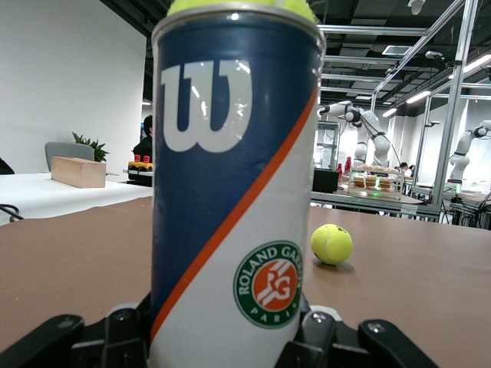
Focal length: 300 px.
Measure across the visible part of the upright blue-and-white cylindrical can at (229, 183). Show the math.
Physical size ~ 5.7 cm
Endpoints: (154, 182), (311, 185)
Size in pixels = sqrt((311 - 154)**2 + (185 - 182)**2) = 157 px
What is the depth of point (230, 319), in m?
0.099
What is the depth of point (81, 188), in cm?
104.6
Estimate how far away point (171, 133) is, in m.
0.100
